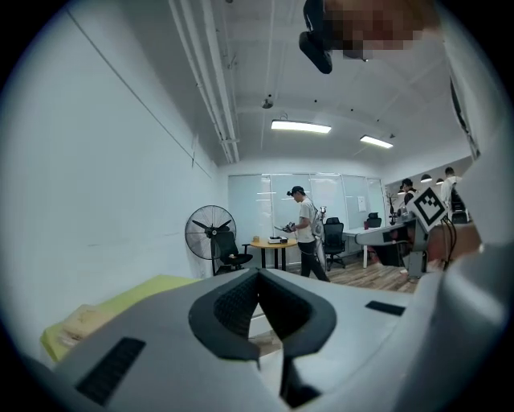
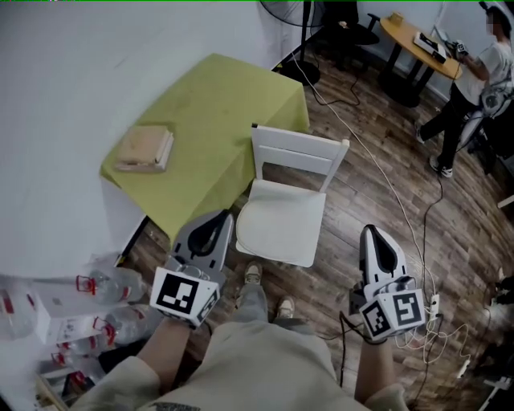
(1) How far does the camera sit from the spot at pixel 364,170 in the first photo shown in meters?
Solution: around 3.21 m
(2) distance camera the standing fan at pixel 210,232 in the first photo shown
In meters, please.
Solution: around 1.64 m
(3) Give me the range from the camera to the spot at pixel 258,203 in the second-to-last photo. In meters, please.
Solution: around 3.08 m
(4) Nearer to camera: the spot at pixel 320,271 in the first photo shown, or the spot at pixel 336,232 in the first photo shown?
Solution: the spot at pixel 320,271 in the first photo shown
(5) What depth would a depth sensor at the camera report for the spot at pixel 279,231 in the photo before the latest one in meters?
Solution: around 3.02 m
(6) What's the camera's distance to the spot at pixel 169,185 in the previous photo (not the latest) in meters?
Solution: around 1.14 m
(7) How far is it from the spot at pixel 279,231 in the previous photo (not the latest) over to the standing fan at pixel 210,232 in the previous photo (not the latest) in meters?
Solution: around 1.85 m
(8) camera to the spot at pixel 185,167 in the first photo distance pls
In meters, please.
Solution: around 1.47 m
